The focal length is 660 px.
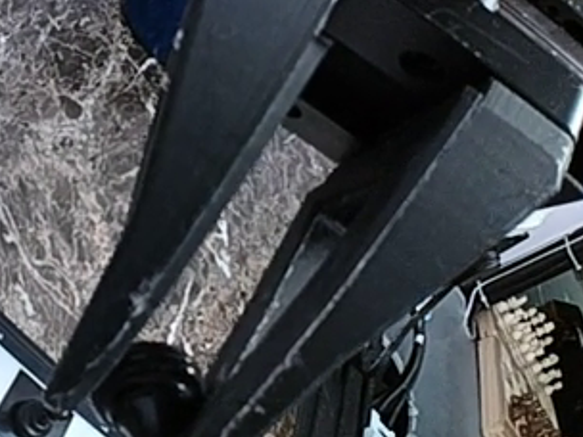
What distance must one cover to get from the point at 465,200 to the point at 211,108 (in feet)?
0.13

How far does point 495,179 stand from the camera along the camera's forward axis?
0.09 m

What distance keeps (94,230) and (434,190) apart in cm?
27.4

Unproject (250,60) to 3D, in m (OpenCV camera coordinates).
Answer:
(-0.005, -0.022, 0.088)

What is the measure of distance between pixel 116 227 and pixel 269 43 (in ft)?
0.92

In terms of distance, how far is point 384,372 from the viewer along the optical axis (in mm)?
562

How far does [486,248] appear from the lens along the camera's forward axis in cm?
9.6

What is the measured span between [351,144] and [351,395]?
39.2 cm

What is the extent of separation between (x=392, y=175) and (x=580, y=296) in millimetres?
5187

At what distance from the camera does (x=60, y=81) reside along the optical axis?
35.9 centimetres

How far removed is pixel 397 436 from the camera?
534 millimetres

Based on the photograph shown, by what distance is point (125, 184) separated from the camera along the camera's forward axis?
0.37 m

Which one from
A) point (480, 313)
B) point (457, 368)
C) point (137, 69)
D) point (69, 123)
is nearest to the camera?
point (69, 123)

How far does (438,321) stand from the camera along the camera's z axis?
0.73 m

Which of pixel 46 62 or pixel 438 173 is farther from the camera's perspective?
pixel 46 62

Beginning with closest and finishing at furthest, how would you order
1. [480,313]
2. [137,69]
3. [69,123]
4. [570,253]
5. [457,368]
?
[69,123] → [137,69] → [457,368] → [570,253] → [480,313]

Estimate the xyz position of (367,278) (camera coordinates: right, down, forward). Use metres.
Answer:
(0.011, 0.009, 0.094)

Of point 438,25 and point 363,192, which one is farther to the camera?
point 363,192

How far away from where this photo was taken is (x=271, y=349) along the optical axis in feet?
0.32

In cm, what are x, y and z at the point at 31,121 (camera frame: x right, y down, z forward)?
(-13.7, -5.0, 32.6)

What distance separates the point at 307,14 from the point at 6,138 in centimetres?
26.2

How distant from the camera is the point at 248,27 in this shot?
0.09 meters

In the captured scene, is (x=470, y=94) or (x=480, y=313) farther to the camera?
(x=480, y=313)
